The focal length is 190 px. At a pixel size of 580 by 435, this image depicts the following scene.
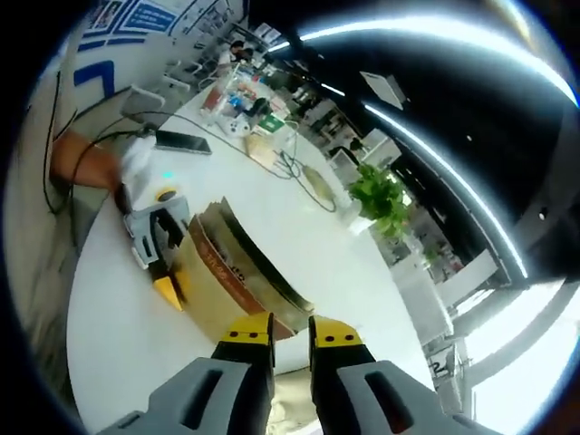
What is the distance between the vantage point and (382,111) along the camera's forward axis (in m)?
4.147

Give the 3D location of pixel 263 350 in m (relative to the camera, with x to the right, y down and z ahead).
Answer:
(-0.015, 0.055, 0.069)

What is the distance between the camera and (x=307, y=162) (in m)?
1.137

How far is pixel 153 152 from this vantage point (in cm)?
15.7

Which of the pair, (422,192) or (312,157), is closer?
(312,157)

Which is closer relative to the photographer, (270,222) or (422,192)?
(270,222)

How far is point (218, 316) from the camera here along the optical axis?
165 millimetres

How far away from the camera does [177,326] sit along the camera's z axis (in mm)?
181

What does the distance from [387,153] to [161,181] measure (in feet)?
19.110

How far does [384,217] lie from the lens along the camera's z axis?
0.752 meters

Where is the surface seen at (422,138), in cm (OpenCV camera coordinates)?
(284.5, -193.9, 343.4)

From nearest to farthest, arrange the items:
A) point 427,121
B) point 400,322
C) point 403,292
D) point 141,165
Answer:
point 141,165 → point 400,322 → point 403,292 → point 427,121

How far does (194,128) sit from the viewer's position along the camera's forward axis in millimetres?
483

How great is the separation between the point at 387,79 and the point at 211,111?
360.4 centimetres

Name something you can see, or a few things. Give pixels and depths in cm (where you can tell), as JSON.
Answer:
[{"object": "pale mask", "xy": [288, 399]}, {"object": "phone", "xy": [181, 142], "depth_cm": 38.5}, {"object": "table", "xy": [109, 335]}]

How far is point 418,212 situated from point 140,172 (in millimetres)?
6485

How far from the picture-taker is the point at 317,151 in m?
1.691

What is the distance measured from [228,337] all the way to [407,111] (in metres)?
4.596
